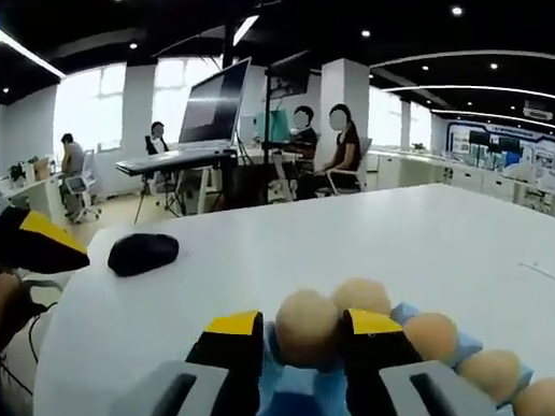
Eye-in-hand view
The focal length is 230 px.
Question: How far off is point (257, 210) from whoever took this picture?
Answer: 46.5 cm.

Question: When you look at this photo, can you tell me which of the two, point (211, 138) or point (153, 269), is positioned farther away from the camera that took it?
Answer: Point (211, 138).

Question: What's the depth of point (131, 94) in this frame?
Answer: 316.6 cm.

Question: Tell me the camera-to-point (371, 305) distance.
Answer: 12.4 cm.

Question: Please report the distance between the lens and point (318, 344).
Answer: 8.9 cm.

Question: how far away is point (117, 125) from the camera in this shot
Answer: 318.5 cm.

